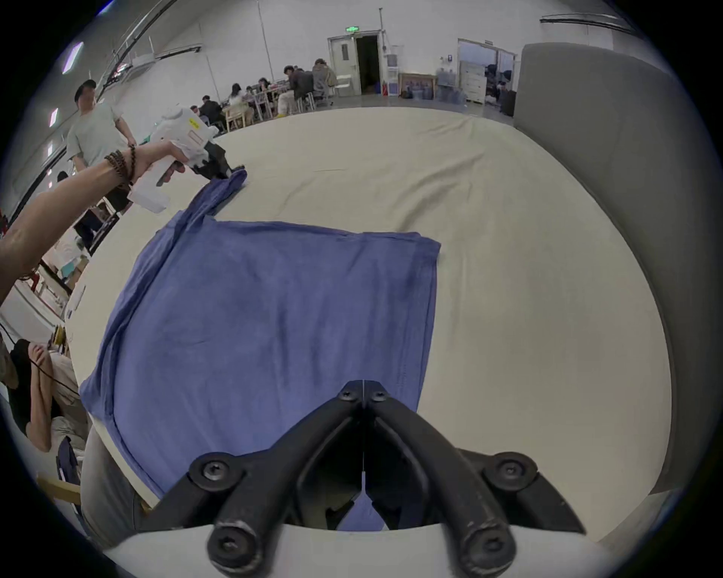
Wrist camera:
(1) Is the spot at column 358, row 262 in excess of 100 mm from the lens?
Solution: Yes.
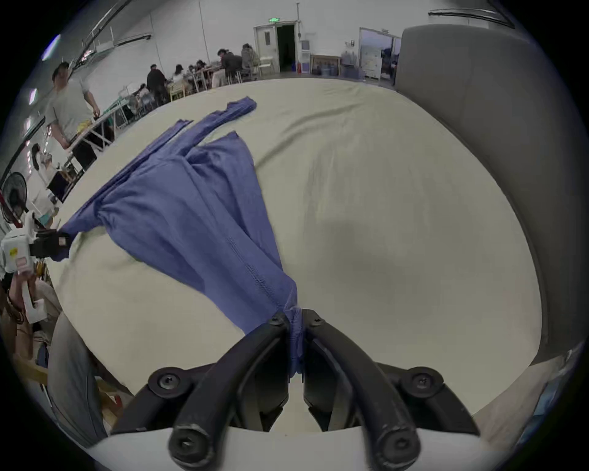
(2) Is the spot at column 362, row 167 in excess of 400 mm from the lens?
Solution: No.
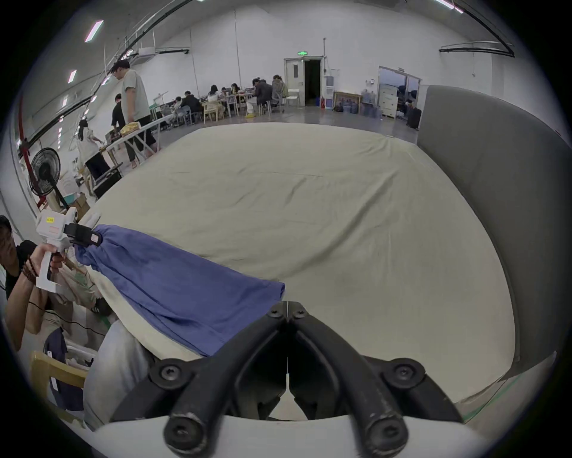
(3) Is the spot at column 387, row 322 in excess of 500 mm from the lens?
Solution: No.
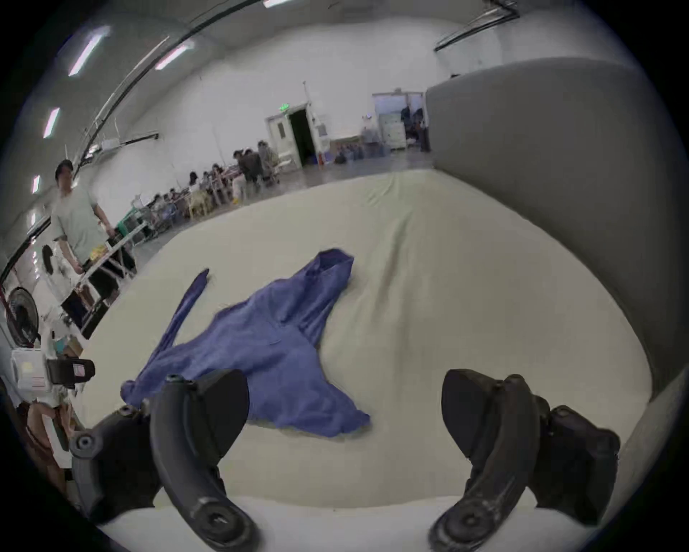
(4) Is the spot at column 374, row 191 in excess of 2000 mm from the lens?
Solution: No.
